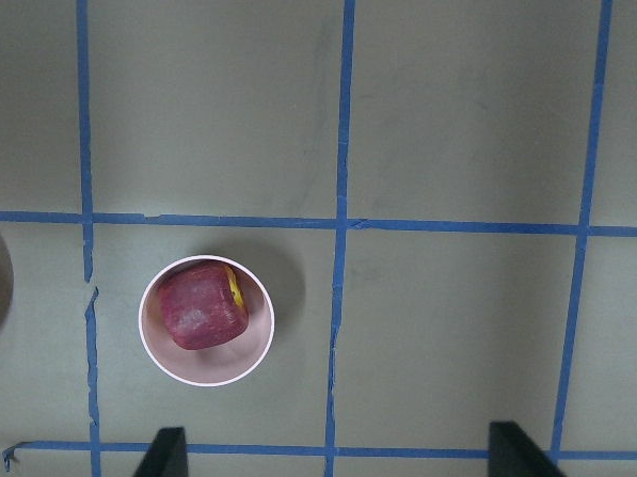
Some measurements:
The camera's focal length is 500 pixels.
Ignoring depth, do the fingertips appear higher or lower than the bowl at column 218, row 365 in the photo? Lower.
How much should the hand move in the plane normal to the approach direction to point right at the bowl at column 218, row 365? Left 0.090 meters, down 0.077 meters.
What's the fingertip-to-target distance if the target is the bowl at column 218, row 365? Roughly 0.325 meters.
